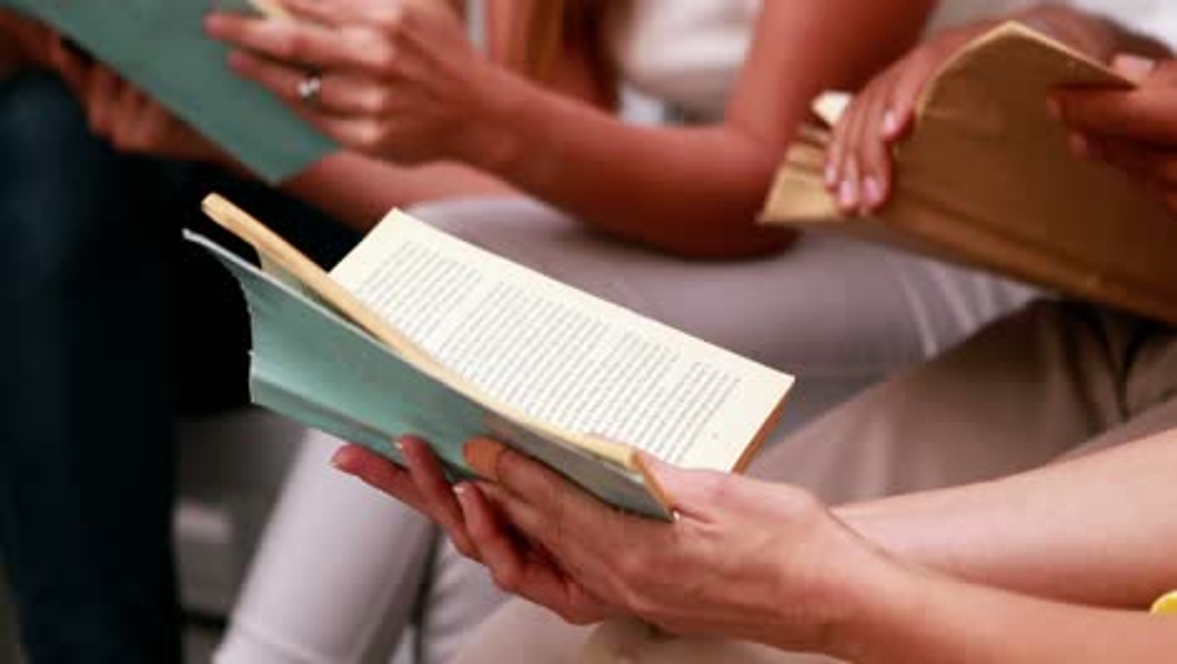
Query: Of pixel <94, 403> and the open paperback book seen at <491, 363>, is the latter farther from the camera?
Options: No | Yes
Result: No
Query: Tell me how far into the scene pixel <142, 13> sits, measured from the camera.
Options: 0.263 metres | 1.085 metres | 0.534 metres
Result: 1.085 metres
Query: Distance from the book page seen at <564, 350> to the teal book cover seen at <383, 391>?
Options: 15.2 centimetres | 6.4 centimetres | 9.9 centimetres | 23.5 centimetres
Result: 9.9 centimetres
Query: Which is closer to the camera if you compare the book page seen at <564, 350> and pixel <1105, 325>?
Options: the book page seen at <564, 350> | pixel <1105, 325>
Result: the book page seen at <564, 350>
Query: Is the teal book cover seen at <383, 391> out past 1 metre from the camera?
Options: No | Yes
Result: No
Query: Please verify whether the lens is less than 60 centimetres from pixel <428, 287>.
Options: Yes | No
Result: No
